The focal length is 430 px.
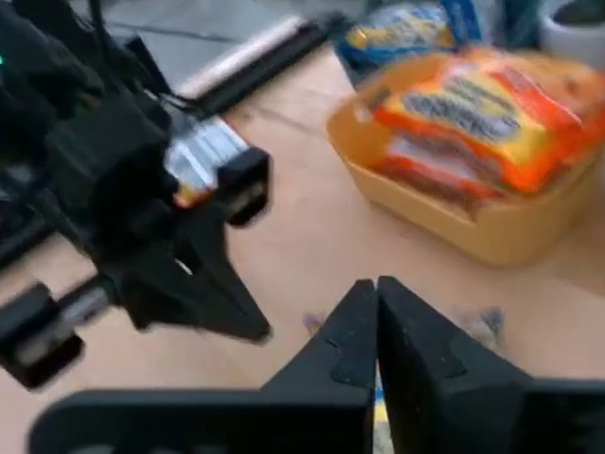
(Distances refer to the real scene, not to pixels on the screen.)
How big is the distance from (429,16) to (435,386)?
1.464 ft

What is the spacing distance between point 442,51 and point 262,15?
3.64 meters

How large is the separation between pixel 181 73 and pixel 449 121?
3.27m

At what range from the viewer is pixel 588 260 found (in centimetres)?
28.4

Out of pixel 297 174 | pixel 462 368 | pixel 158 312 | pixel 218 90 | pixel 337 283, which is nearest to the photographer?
pixel 462 368

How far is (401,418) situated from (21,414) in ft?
1.29

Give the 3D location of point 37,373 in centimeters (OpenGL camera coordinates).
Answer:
(-12.8, -7.1, -21.7)

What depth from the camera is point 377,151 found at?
398mm

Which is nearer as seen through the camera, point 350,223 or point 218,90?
point 350,223

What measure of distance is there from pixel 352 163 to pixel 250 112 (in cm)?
29.2

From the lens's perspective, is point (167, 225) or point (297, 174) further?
point (297, 174)

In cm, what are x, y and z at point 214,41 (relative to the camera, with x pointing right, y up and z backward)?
(-70.2, 148.9, -349.4)

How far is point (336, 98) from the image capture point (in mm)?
560

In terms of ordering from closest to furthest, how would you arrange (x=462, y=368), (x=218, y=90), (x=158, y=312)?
(x=462, y=368), (x=158, y=312), (x=218, y=90)

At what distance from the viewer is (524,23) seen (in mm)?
397

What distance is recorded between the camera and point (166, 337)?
14.55 inches

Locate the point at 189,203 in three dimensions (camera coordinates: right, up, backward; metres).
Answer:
(-0.070, 0.014, -0.272)

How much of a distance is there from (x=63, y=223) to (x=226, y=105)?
1.385 feet

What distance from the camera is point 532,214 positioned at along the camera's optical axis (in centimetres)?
25.1

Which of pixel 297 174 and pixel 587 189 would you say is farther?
pixel 297 174

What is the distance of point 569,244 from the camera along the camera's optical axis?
0.974 feet

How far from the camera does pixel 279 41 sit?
2.346ft

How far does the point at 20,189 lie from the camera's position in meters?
0.25
